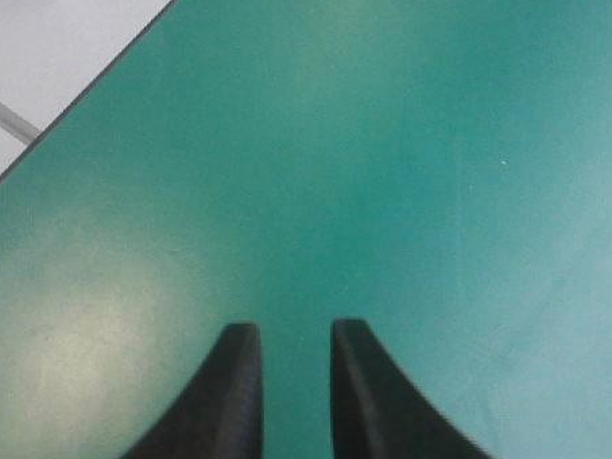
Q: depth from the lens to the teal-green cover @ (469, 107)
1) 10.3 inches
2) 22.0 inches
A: 1
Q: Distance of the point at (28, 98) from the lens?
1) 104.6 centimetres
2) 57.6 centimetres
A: 1
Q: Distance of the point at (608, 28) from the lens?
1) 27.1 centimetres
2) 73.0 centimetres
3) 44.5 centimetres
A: 1
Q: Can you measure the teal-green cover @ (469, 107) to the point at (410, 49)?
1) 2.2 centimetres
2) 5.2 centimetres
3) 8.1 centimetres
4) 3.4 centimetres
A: 4
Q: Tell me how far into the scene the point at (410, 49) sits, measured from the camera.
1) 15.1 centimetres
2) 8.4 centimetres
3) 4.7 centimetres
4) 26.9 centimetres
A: 4
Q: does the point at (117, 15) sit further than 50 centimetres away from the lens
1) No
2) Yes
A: 2
